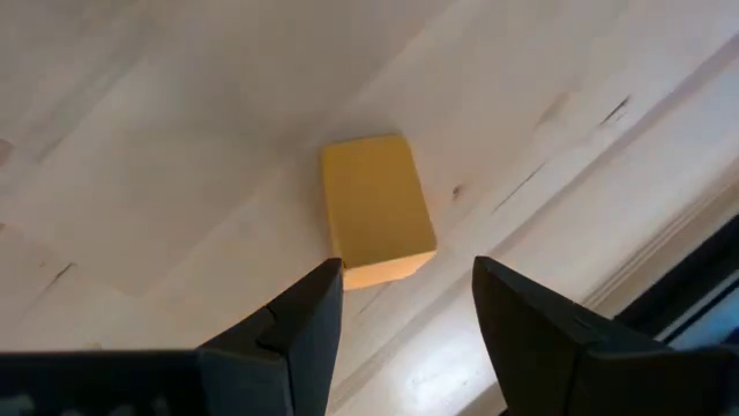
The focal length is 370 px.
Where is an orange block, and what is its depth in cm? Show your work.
Location: (375, 208)
Edges: (328, 221), (422, 197)
Apparent span = sqrt((422 - 328)^2 + (221 - 197)^2) = 97 px
Physical span: about 3.1 cm
Depth = focal length * physical span / apparent span = 370 * 3.1 / 97 = 11.8 cm
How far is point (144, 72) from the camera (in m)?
0.10
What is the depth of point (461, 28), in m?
0.12
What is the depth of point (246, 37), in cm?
10.6
